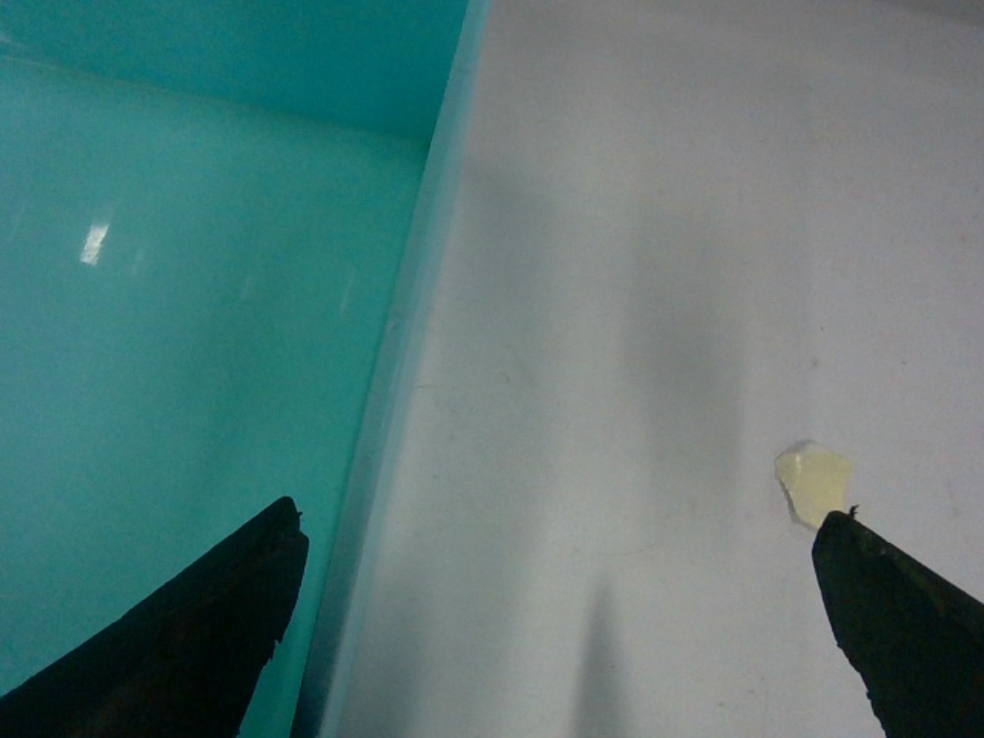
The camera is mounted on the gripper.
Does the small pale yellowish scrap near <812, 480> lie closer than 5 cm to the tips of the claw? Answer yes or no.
No
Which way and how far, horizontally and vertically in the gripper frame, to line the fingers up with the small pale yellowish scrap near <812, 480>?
8.6 cm right, then 5.3 cm down
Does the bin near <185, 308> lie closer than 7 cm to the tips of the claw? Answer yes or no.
No
